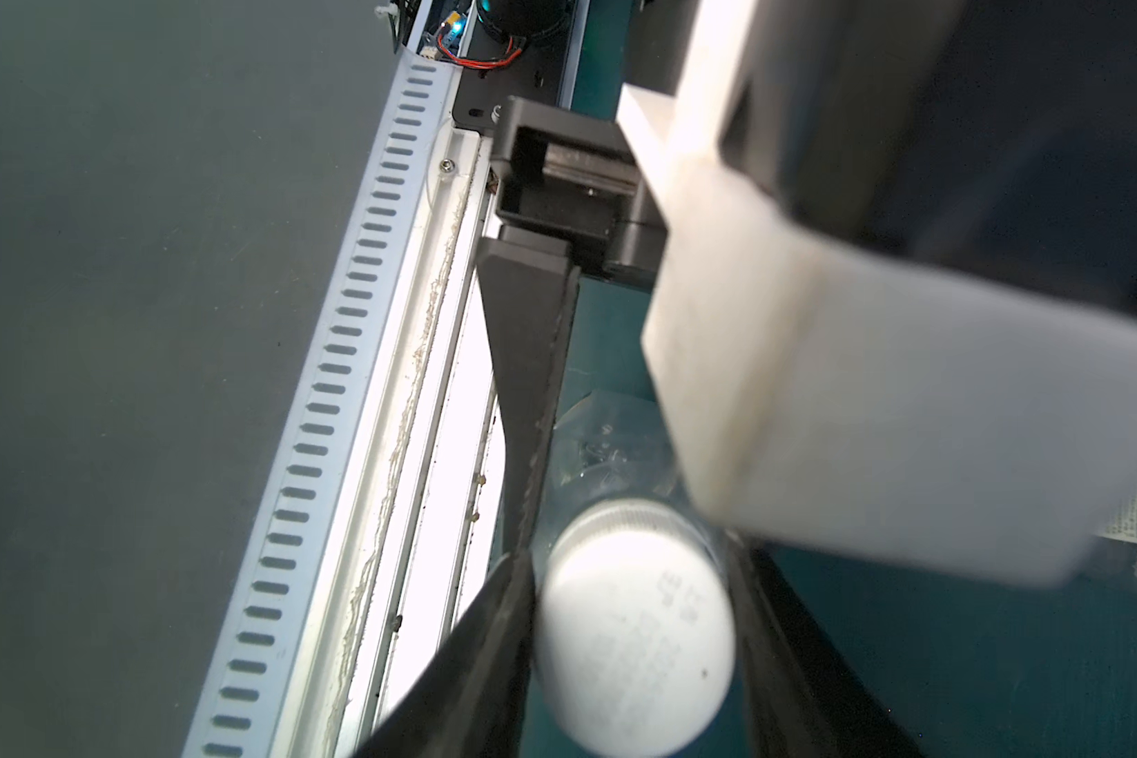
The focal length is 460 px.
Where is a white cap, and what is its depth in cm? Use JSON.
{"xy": [632, 627], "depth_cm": 8.6}
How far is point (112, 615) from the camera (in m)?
0.240
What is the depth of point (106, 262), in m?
0.290
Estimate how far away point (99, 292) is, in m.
0.285
